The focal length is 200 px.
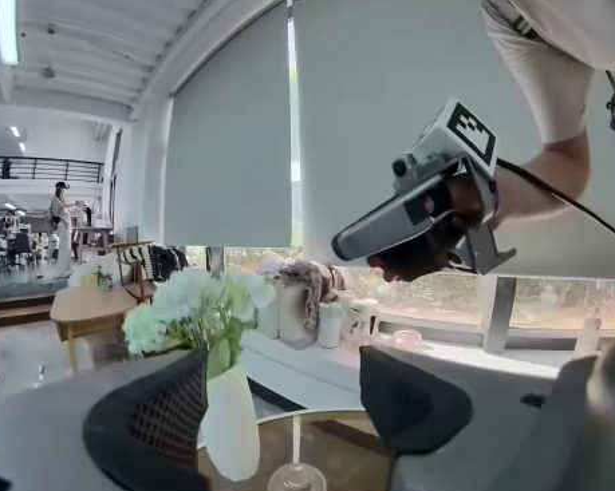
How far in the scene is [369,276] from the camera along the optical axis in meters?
0.922

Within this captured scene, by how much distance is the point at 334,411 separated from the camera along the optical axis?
13.56 inches

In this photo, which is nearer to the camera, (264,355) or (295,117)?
(264,355)

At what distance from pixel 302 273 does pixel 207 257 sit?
1.001 meters

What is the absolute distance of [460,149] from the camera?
0.142 metres

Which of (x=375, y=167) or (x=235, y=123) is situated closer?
(x=375, y=167)

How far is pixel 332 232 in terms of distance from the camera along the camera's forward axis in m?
0.881

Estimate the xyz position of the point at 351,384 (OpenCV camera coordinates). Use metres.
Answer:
(0.158, 0.468, 0.598)

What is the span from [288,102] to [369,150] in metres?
0.547

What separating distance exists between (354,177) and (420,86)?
474 mm

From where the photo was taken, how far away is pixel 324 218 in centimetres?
89.8

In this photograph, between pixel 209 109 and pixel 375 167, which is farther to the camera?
pixel 209 109

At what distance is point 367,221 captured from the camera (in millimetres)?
153

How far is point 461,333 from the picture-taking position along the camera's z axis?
2.182 ft

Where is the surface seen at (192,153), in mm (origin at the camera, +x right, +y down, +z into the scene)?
(-981, -817, 1505)

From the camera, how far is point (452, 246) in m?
0.170

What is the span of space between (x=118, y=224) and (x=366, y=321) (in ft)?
12.379
